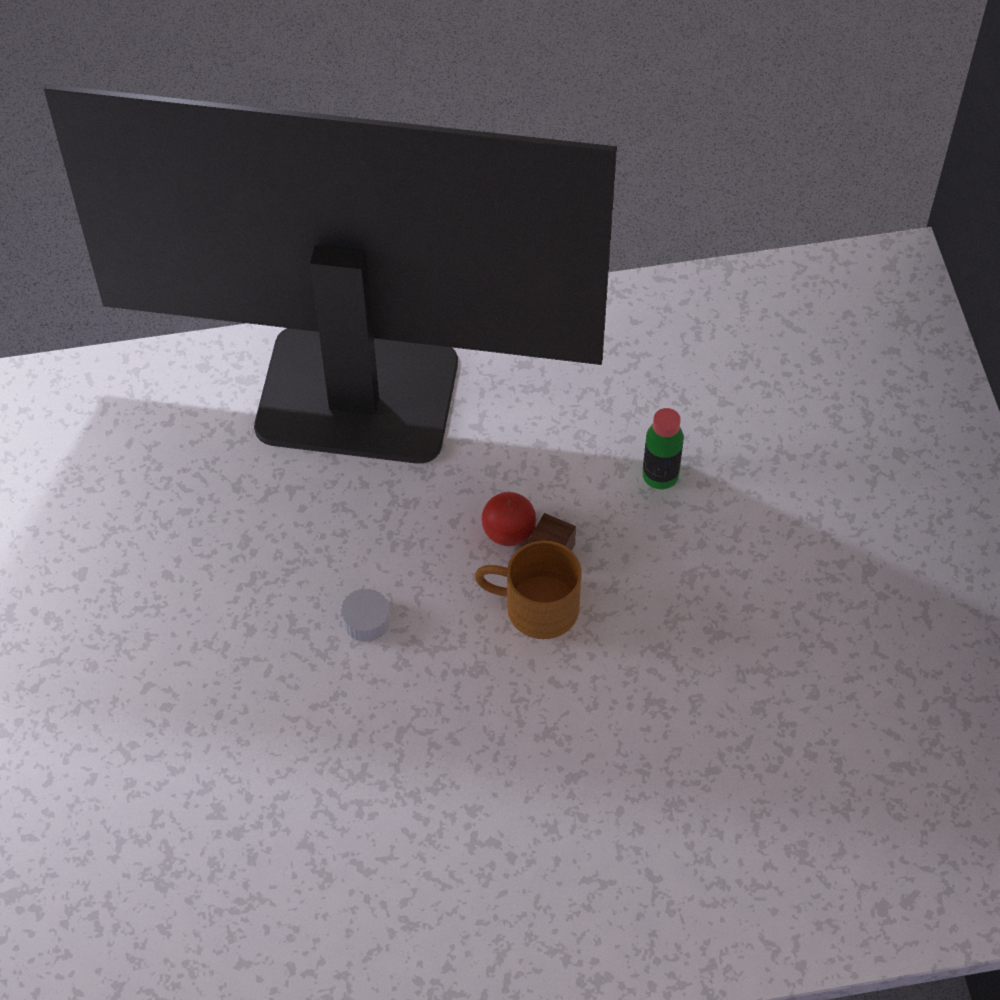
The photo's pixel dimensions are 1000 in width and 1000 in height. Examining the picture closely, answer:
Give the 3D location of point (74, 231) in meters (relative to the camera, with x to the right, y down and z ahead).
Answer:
(-0.749, -0.472, 3.614)

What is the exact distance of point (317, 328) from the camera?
230.2cm

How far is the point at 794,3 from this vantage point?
3904 millimetres

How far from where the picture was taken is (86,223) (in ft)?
7.225

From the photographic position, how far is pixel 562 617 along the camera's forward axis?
2.208m

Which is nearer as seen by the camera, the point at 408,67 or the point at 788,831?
the point at 788,831

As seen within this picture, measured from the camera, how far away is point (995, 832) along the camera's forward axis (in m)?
2.118

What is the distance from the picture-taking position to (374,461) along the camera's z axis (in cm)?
236.2

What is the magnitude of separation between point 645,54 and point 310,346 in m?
1.620

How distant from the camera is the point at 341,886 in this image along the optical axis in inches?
82.23

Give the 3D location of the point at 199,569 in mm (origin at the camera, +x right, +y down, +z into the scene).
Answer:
(-335, 77, 2287)

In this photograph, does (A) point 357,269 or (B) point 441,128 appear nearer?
(B) point 441,128

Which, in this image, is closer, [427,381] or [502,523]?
[502,523]

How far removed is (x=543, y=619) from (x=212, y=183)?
57.5cm

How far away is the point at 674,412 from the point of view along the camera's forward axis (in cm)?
226.2

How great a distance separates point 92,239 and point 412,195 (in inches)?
14.98

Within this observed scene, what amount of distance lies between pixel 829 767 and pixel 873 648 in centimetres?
15.3
